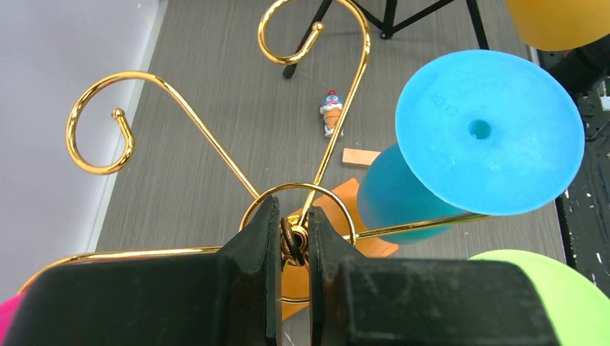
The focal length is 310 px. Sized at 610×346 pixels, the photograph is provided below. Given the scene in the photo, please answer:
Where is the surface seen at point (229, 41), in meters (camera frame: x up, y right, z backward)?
(0.263, -0.151, -0.616)

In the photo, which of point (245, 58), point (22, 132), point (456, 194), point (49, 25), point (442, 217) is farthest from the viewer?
point (245, 58)

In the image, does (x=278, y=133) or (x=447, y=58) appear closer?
(x=447, y=58)

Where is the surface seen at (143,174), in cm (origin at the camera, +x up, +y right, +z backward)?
(-0.1, -28.0, -53.6)

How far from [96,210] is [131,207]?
2.57 inches

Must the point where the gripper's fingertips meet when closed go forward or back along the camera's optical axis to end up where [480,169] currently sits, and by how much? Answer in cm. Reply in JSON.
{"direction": "back", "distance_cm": 2.3}

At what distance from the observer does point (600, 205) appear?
442 mm

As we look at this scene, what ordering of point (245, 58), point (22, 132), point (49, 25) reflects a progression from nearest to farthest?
point (22, 132), point (49, 25), point (245, 58)

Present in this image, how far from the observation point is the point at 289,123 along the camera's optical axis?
0.54 m

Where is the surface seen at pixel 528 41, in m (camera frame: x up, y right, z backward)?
(0.109, 0.184, -0.253)

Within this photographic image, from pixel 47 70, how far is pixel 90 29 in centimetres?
11.7

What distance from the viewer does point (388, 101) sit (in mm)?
535

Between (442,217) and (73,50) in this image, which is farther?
(73,50)

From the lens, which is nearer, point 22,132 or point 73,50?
point 22,132

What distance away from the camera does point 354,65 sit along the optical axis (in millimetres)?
566

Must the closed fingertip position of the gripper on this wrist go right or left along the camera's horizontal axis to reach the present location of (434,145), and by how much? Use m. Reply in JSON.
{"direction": "right", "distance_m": 0.057}

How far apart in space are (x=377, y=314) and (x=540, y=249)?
52.4cm

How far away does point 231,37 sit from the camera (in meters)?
0.62

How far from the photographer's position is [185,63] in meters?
0.61

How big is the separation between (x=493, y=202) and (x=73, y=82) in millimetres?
586

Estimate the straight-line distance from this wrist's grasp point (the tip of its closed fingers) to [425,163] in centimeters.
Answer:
6.1

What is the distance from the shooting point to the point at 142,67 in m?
0.62

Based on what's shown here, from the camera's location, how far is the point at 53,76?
0.45 meters

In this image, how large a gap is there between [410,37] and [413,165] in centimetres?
53.6

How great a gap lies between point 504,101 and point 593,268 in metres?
0.45

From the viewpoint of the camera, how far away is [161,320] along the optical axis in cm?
3.0

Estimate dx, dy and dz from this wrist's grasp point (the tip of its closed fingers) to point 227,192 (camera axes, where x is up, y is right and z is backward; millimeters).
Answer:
(-13, -123, -359)
